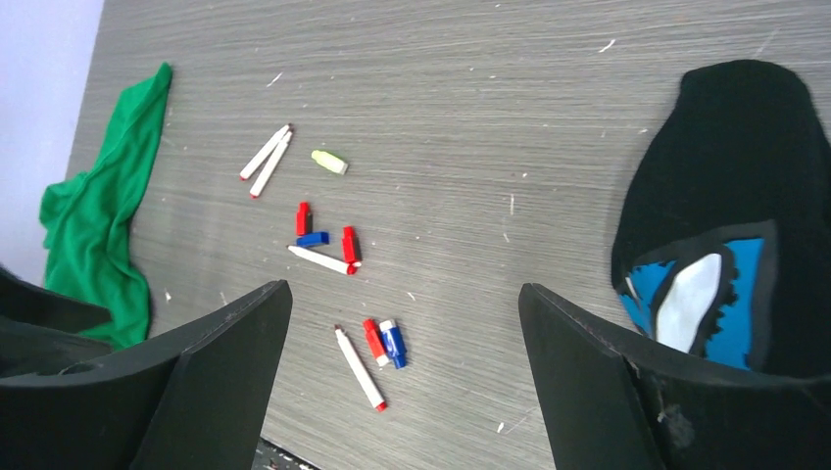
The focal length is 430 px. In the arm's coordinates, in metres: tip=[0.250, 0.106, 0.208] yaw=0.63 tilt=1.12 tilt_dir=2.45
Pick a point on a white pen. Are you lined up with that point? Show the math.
White pen: at (376, 400)
Going straight down, the gripper lands at: (524, 306)
Error right in the image ~ -0.127 m
Error up in the image ~ -0.077 m
Image right, in the arm's axes = (cos(yaw), sin(yaw)) = (cos(0.63), sin(0.63)) = (0.808, 0.589)
Image up, in the arm's axes = (-sin(yaw), cos(yaw)) = (-0.589, 0.808)
Move = error right * image right + error up * image up = -0.127 * (0.808, 0.589) + (-0.077) * (-0.589, 0.808) = (-0.057, -0.137) m
Target = tip + move = (0.250, 0.106) + (-0.057, -0.137) = (0.193, -0.031) m
Length of the move = sqrt((-0.057)**2 + (-0.137)**2) = 0.148 m
Lined up (within 0.02 m)? 0.148 >= 0.02, so no
